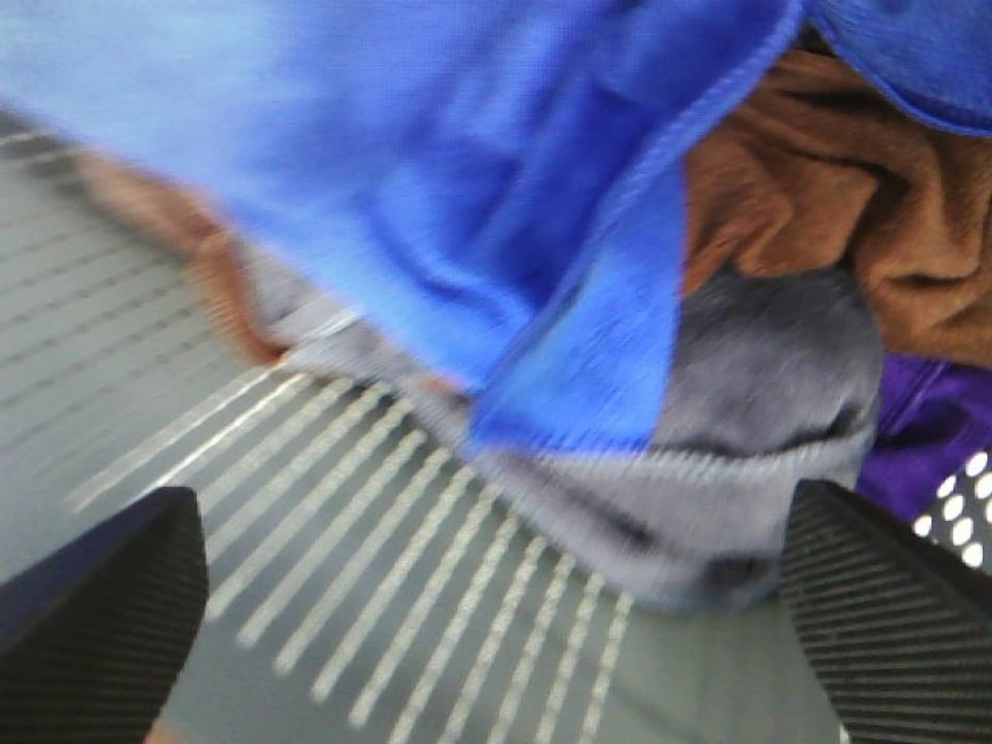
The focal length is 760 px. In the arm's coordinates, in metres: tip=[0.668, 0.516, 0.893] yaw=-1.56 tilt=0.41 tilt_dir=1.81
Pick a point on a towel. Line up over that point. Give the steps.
Towel: pixel (419, 171)
Going straight down, the gripper lands at: (607, 350)
Error right in the image ≈ -0.055 m
Error up in the image ≈ 0.035 m
Image right, in the arm's axes = (cos(yaw), sin(yaw)) = (cos(-1.56), sin(-1.56)) = (0.011, -1.000)
Image up, in the arm's axes = (-sin(yaw), cos(yaw)) = (1.000, 0.011)
Move = error right × image right + error up × image up = -0.055 × (0.011, -1.000) + 0.035 × (1.000, 0.011) = (0.034, 0.055) m
Goal = tip + move = (0.668, 0.516) + (0.034, 0.055) = (0.702, 0.571) m
Distance to move = √(0.034² + 0.055²) = 0.065 m
Already lined up (within 0.02 m)? 0.065 ≥ 0.02, so no
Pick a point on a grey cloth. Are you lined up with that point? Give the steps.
Grey cloth: pixel (744, 403)
Going straight down, the gripper lands at: (607, 350)
Error right in the image ≈ 0.033 m
Error up in the image ≈ -0.017 m
Image right, in the arm's axes = (cos(yaw), sin(yaw)) = (cos(-1.56), sin(-1.56)) = (0.011, -1.000)
Image up, in the arm's axes = (-sin(yaw), cos(yaw)) = (1.000, 0.011)
Move = error right × image right + error up × image up = 0.033 × (0.011, -1.000) + (-0.017) × (1.000, 0.011) = (-0.017, -0.033) m
Goal = tip + move = (0.668, 0.516) + (-0.017, -0.033) = (0.651, 0.483) m
Distance to move = √((-0.017)² + (-0.033)²) = 0.037 m
Lined up (within 0.02 m)? 0.037 ≥ 0.02, so no
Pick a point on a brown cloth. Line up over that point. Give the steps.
Brown cloth: pixel (806, 203)
Going straight down, the gripper lands at: (607, 350)
Error right in the image ≈ 0.037 m
Error up in the image ≈ 0.030 m
Image right, in the arm's axes = (cos(yaw), sin(yaw)) = (cos(-1.56), sin(-1.56)) = (0.011, -1.000)
Image up, in the arm's axes = (-sin(yaw), cos(yaw)) = (1.000, 0.011)
Move = error right × image right + error up × image up = 0.037 × (0.011, -1.000) + 0.030 × (1.000, 0.011) = (0.030, -0.037) m
Goal = tip + move = (0.668, 0.516) + (0.030, -0.037) = (0.698, 0.479) m
Distance to move = √(0.030² + (-0.037)²) = 0.048 m
Already lined up (within 0.02 m)? 0.048 ≥ 0.02, so no
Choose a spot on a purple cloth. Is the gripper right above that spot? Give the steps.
Purple cloth: pixel (930, 420)
Going straight down, the gripper lands at: (607, 350)
Error right in the image ≈ 0.082 m
Error up in the image ≈ -0.033 m
Image right, in the arm's axes = (cos(yaw), sin(yaw)) = (cos(-1.56), sin(-1.56)) = (0.011, -1.000)
Image up, in the arm's axes = (-sin(yaw), cos(yaw)) = (1.000, 0.011)
Move = error right × image right + error up × image up = 0.082 × (0.011, -1.000) + (-0.033) × (1.000, 0.011) = (-0.032, -0.082) m
Goal = tip + move = (0.668, 0.516) + (-0.032, -0.082) = (0.636, 0.434) m
Distance to move = √((-0.032)² + (-0.082)²) = 0.088 m
Lined up (within 0.02 m)? 0.088 ≥ 0.02, so no
